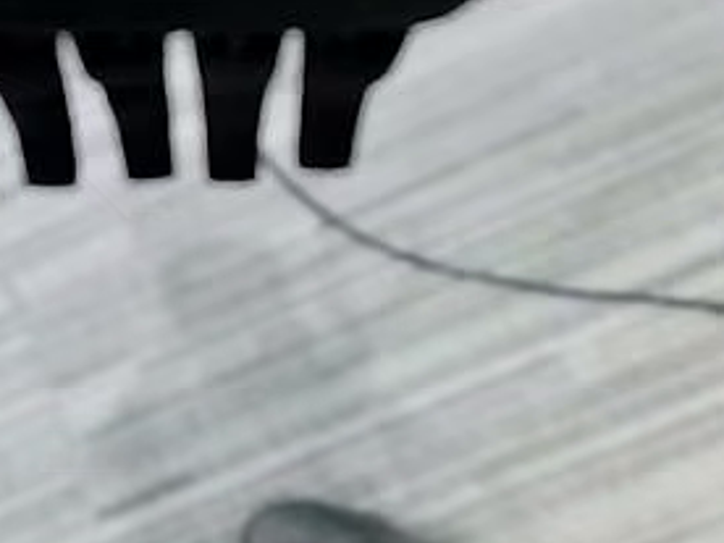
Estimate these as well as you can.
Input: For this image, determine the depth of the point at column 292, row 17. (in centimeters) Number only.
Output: 8.0
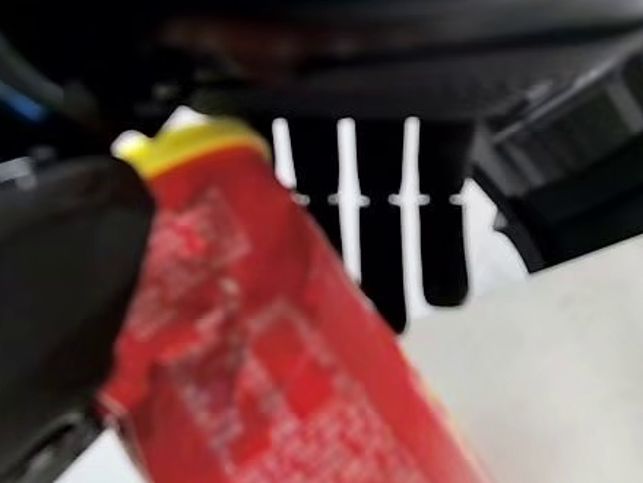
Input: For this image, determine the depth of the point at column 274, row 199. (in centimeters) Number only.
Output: 10.3
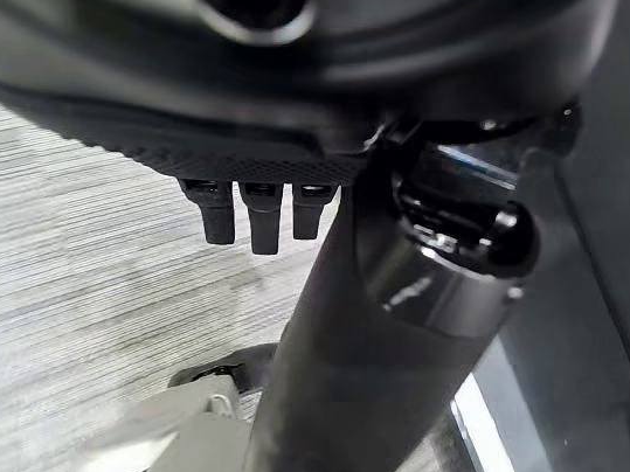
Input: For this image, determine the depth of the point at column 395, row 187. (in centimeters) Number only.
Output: 6.5
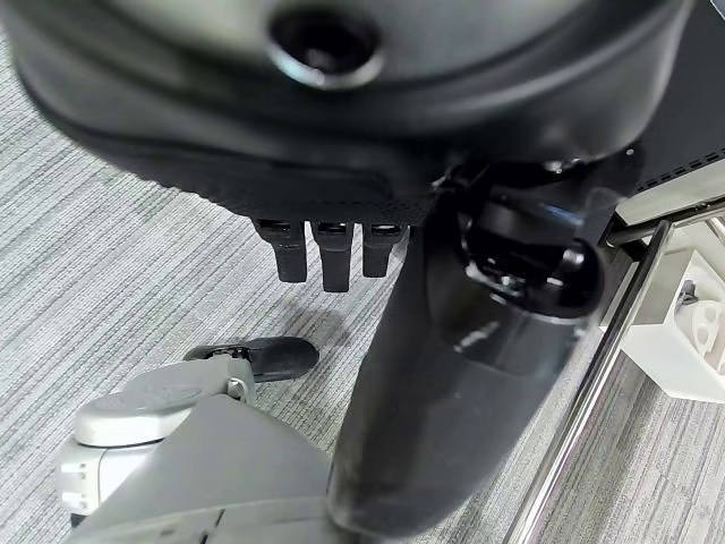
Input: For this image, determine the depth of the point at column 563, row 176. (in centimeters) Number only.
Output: 6.2
